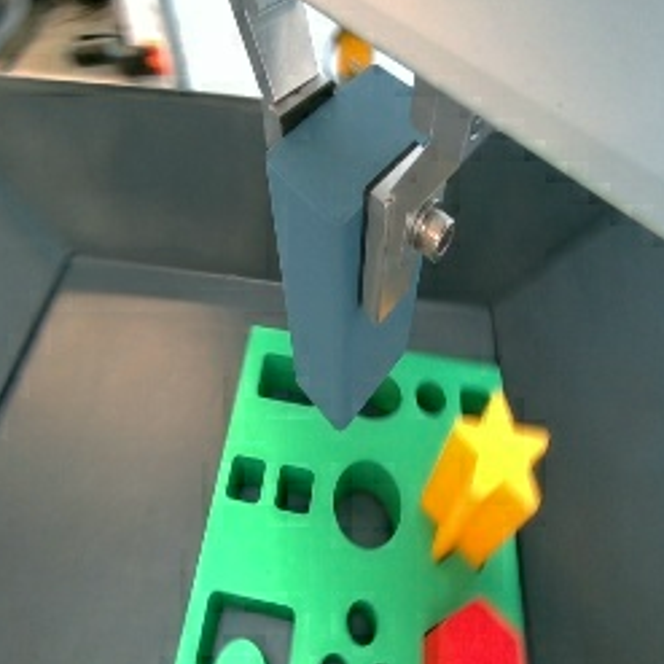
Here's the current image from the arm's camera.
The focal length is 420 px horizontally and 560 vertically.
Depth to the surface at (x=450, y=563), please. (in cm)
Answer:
Somewhere near 30.7 centimetres.
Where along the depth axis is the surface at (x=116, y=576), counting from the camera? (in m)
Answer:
The depth is 0.339 metres.
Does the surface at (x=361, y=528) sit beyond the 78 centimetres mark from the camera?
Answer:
no
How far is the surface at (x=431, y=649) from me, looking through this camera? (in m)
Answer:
0.262 metres or so.
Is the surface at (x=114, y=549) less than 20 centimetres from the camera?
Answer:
no
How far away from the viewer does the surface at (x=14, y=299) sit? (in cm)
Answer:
43.0 centimetres, roughly.
